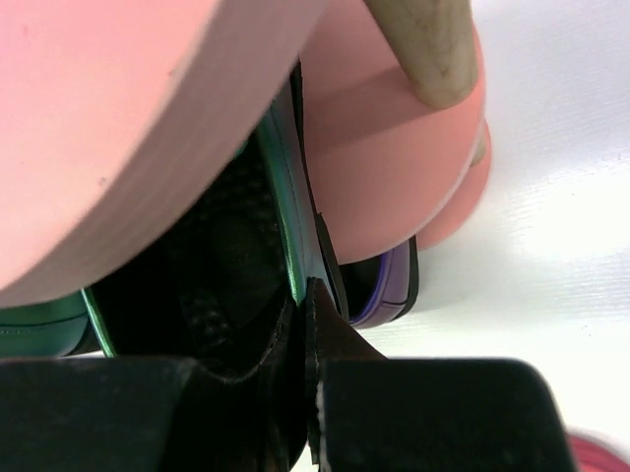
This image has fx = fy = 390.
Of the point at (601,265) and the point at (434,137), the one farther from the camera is the point at (601,265).
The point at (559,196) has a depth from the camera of 33.1 cm.
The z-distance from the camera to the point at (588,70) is 32.6 cm.
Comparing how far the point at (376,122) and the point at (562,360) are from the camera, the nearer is the point at (376,122).
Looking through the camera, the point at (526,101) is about 34.6 cm away.
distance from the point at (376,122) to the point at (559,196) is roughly 22.1 cm
